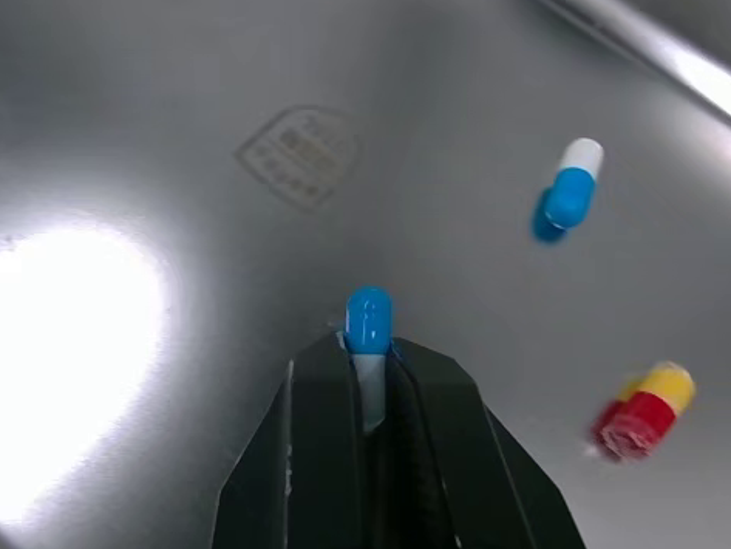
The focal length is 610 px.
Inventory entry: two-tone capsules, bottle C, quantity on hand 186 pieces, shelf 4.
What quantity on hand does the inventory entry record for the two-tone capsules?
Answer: 186 pieces
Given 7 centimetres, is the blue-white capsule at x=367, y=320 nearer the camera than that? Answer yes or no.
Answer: No.
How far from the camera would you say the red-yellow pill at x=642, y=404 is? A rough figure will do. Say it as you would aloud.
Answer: Eleven centimetres.
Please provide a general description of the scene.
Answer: A dark gripper holds a blue and white capsule above a shiny grey metallic surface. Another blue and white capsule and a red and yellow capsule lie to the right. A bright reflection of light appears on the left.
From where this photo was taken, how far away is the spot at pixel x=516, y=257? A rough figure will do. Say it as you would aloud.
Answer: Thirteen centimetres.
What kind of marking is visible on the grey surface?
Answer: A faint, pointed emblem with lettering
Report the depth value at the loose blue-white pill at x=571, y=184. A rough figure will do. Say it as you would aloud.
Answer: Thirteen centimetres.
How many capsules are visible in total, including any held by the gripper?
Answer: There are three capsules visible.
